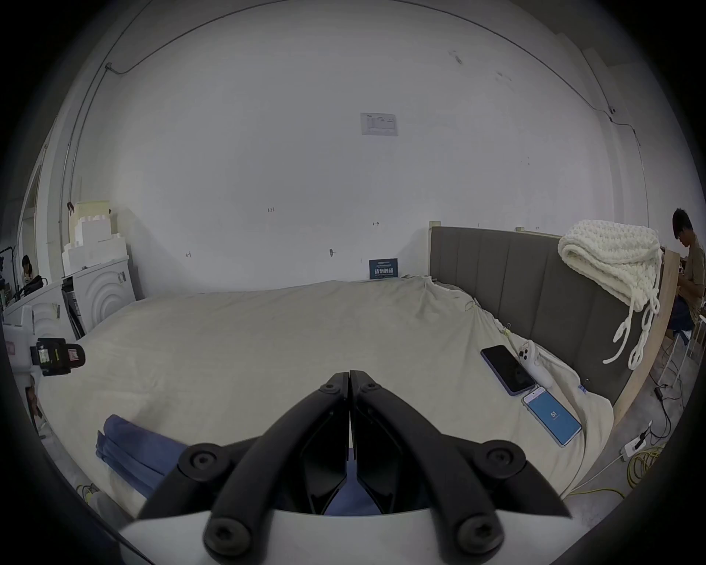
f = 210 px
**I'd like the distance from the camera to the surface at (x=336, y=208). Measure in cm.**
approximately 114.3 cm

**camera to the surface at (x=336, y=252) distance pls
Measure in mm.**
approximately 1209 mm

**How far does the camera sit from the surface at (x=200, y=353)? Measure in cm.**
approximately 50.2 cm

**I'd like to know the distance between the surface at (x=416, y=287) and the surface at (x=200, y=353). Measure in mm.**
approximately 914 mm

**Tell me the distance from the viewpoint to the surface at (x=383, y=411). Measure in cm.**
approximately 6.7 cm

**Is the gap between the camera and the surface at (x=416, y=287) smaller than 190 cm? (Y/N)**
Y

